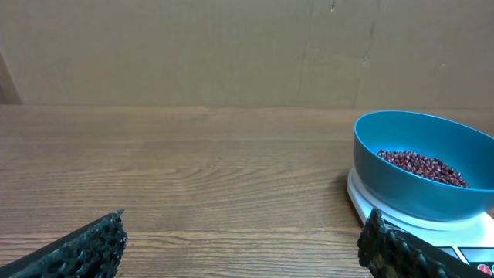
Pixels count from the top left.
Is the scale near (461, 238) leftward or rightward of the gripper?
right
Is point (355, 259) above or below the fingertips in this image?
Below.
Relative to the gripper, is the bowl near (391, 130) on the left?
No.
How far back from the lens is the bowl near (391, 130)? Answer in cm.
36.0
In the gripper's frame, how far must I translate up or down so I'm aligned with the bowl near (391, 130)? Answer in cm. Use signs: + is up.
-7.5
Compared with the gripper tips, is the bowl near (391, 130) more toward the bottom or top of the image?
Top.
